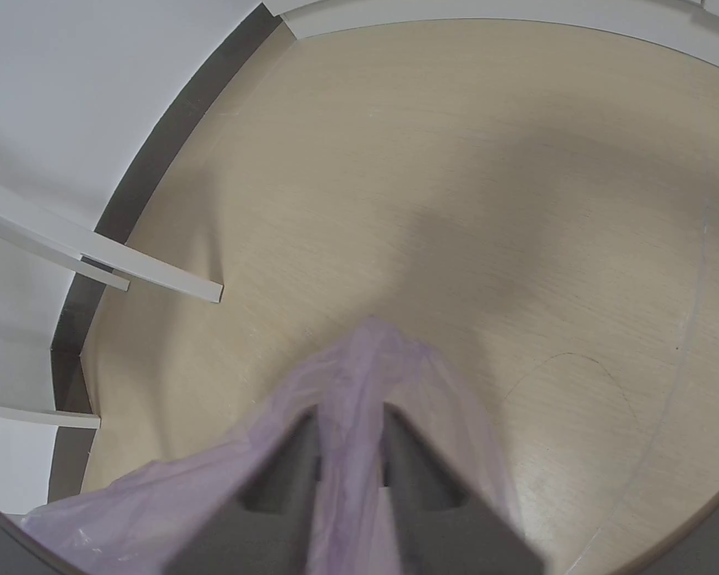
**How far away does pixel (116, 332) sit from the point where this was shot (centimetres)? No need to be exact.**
About 52 centimetres

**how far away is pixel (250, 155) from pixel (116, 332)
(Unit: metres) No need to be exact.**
About 0.50 metres

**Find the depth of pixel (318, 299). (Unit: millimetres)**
About 311 millimetres

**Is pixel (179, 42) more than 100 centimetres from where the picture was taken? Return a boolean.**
False

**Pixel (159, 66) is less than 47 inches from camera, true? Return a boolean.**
True

